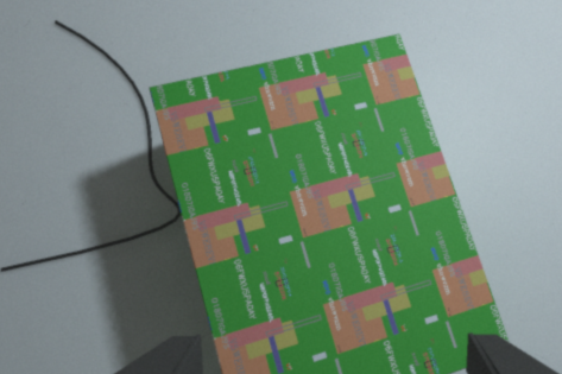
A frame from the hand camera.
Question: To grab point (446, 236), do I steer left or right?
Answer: Right

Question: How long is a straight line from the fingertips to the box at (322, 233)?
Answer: 7.8 inches

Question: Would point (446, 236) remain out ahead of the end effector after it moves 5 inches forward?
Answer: Yes

